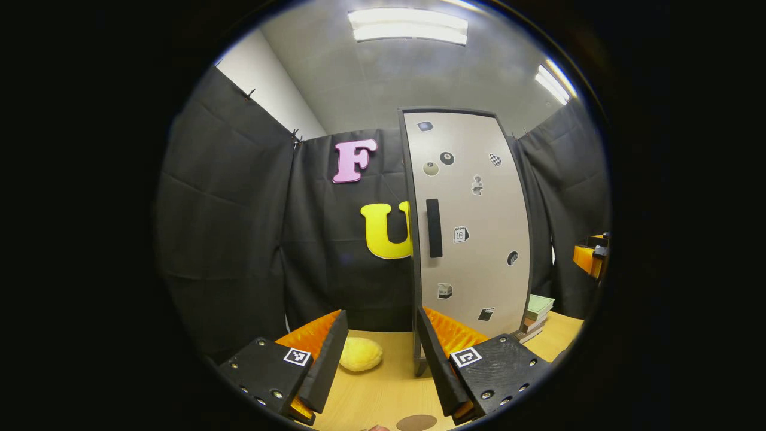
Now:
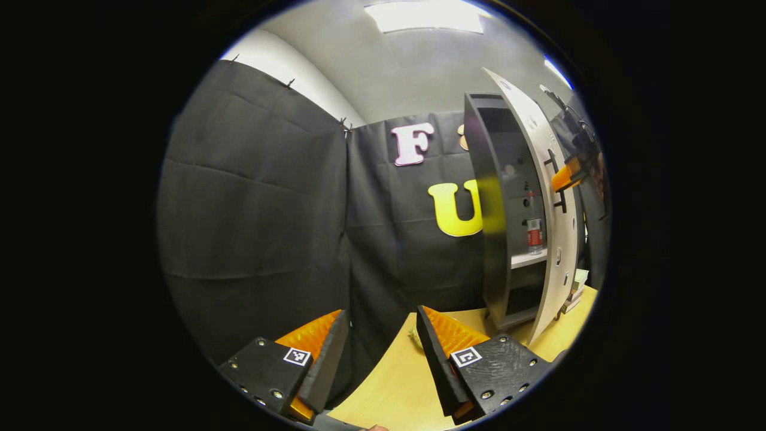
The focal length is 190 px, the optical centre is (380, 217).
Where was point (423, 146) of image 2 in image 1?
[363, 163]
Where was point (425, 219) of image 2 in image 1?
[355, 239]
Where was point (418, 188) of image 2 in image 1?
[351, 207]
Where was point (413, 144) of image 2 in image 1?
[353, 161]
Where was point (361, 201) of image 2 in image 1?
[297, 216]
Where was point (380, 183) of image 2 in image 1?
[316, 200]
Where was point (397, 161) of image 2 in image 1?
[335, 178]
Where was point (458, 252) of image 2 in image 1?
[386, 274]
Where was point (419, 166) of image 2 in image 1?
[355, 184]
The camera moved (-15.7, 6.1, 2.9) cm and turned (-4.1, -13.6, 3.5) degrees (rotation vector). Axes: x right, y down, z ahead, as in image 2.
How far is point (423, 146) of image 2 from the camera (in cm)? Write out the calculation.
Same point in image 1: (363, 163)
Lens distortion: too large to triangulate
Estimated depth ≈ 131.5 cm
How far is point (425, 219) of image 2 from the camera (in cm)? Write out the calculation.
Same point in image 1: (355, 239)
Lens distortion: small
With the camera's turn undone = (355, 239) rotated by (4.1, 13.6, -3.5) degrees = (401, 225)
Parallax in x = 401 - 425 = -24 px
Pixels from centre = 401 - 380 = 21 px
Depth = (focal length × move right - pixels from centre × move ahead) / parallax = (190 × (-15.7) - 21 × 2.9) / (-24) = (-2983 - 60.9) / (-24) = -3043.9 / (-24) = 126.8 cm
